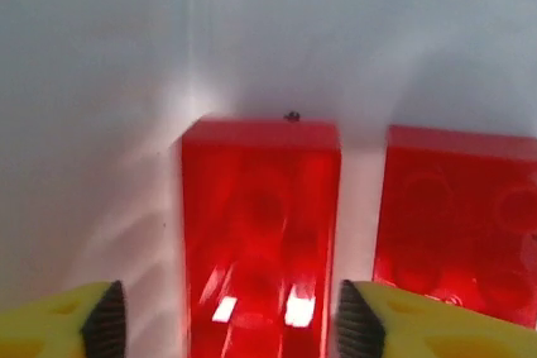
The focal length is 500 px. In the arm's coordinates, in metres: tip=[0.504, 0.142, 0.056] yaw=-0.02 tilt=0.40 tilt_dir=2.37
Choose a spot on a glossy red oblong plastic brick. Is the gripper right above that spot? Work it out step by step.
Glossy red oblong plastic brick: at (470, 199)
Going straight down, the gripper lands at: (251, 270)
Gap right in the image ~ 0.042 m
Gap up in the image ~ 0.020 m
Image right, in the arm's axes = (cos(yaw), sin(yaw)) = (cos(-0.02), sin(-0.02)) = (1.000, -0.020)
Image up, in the arm's axes = (-sin(yaw), cos(yaw)) = (0.020, 1.000)
Move = gap right * image right + gap up * image up = 0.042 * (1.000, -0.020) + 0.020 * (0.020, 1.000) = (0.042, 0.019) m
Goal = tip + move = (0.504, 0.142) + (0.042, 0.019) = (0.546, 0.161) m
Length of the move = sqrt(0.042**2 + 0.019**2) = 0.046 m
Lined up (within 0.02 m)? 0.046 >= 0.02, so no
